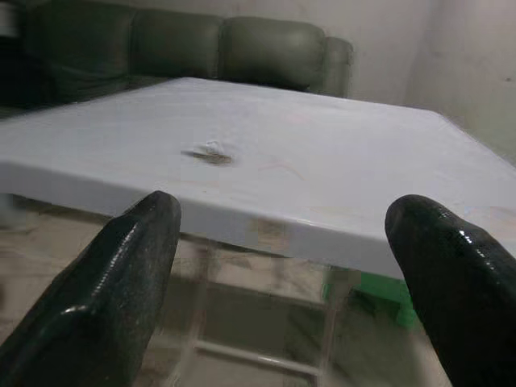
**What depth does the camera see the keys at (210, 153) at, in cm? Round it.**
Its depth is about 43 cm.

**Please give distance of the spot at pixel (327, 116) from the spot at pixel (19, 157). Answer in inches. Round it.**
Roughly 22 in in a straight line.

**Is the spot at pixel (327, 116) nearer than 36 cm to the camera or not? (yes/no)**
No.

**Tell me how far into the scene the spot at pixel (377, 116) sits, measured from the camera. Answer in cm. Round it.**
Depth: 77 cm.

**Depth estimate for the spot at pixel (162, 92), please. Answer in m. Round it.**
It's about 0.79 m away.

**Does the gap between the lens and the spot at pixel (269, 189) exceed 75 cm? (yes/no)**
No.

